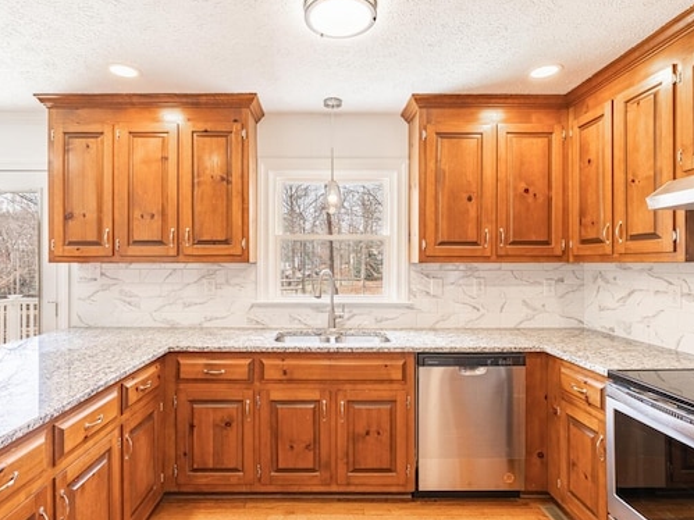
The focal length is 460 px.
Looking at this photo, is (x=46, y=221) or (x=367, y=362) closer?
(x=367, y=362)

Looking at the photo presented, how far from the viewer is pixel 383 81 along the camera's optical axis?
8.91ft

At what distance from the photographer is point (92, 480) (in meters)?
1.73

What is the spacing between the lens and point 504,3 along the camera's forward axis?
1938mm

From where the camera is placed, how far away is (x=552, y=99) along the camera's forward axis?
2985 mm

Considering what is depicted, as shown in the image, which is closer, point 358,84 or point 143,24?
point 143,24

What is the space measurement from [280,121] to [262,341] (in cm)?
160

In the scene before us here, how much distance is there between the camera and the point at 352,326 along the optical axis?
3300 mm

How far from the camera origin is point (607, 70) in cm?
257

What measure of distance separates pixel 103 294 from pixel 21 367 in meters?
1.34

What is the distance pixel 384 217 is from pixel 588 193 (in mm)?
1321

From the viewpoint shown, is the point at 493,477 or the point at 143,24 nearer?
the point at 143,24

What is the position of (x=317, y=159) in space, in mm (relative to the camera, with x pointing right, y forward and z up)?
(-214, 3334, 728)

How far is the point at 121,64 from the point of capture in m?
2.44

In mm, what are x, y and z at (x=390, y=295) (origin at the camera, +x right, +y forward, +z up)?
(313, 3382, -261)

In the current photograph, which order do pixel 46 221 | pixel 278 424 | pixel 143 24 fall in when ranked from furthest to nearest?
1. pixel 46 221
2. pixel 278 424
3. pixel 143 24

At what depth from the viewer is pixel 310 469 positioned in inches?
102

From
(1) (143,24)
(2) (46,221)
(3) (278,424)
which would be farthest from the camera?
(2) (46,221)

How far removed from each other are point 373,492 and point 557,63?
2590 millimetres

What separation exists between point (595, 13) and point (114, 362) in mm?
2661

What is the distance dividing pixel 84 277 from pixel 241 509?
1.94m

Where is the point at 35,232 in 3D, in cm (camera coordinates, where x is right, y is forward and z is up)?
(-224, 324, 19)

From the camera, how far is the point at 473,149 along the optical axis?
9.75 feet
